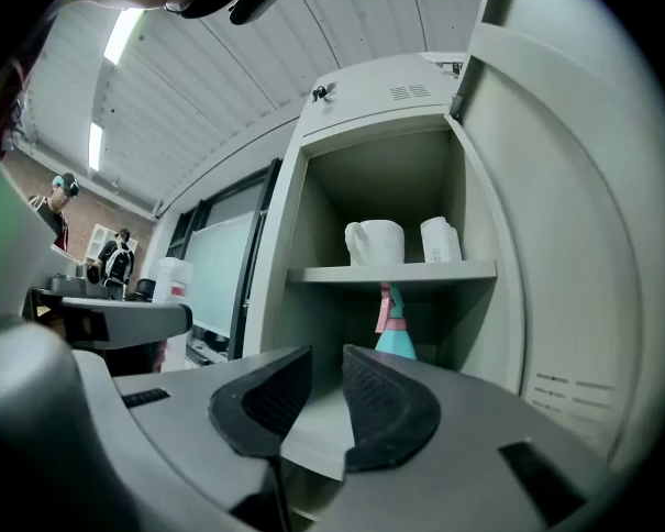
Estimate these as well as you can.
Query: Range to the white container at 440,240? Use cm.
Result: 21.5 centimeters
Query: Let me know the depth of point 456,354. Use cm.
Result: 25.9 centimeters
Query: At which pixel can you see a white jug, and how far away, in cm?
Result: 374,242, 24.4 centimeters
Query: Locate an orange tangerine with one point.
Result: not in view
